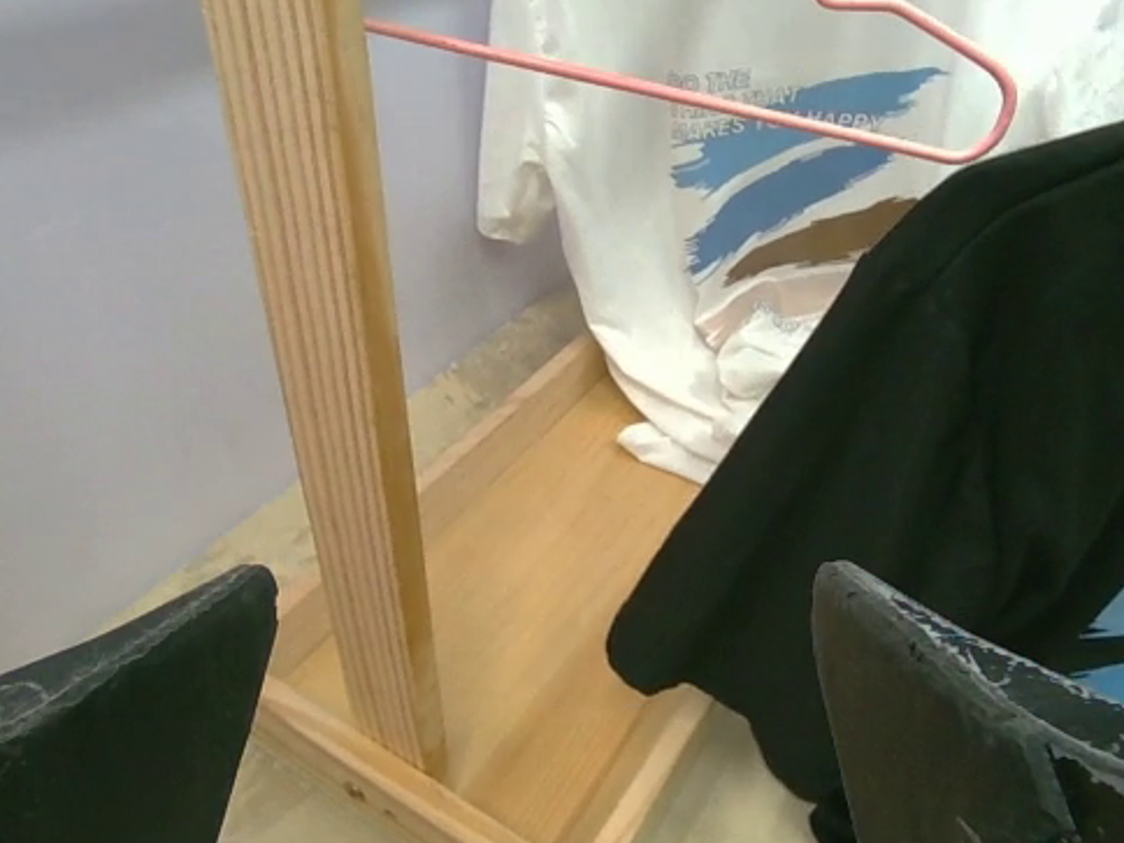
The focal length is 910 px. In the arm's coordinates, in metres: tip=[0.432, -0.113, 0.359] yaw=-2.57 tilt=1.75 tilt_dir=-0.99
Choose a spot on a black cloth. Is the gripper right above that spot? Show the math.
Black cloth: at (990, 426)
Going straight down, the gripper lands: below the image
Offset right in the image ≈ 0.171 m
Offset up in the image ≈ 0.177 m
Image right, in the arm's axes = (cos(yaw), sin(yaw)) = (cos(-2.57), sin(-2.57)) = (-0.841, -0.541)
Image up, in the arm's axes = (-sin(yaw), cos(yaw)) = (0.541, -0.841)
Move = offset right · image right + offset up · image up = 0.171 · (-0.841, -0.541) + 0.177 · (0.541, -0.841) = (-0.048, -0.241) m
Goal = tip + move = (0.432, -0.113) + (-0.048, -0.241) = (0.384, -0.354) m
Length of the move = √((-0.048)² + (-0.241)²) = 0.246 m
Lined up (within 0.02 m)? 0.246 ≥ 0.02, so no
